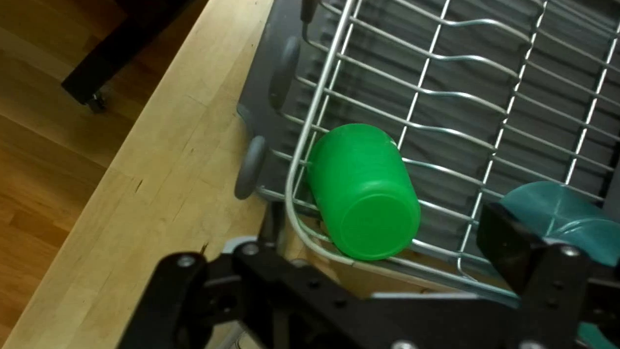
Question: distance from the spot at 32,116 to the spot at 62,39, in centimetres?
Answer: Approx. 26 centimetres

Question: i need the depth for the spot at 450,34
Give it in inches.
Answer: Approx. 12 inches

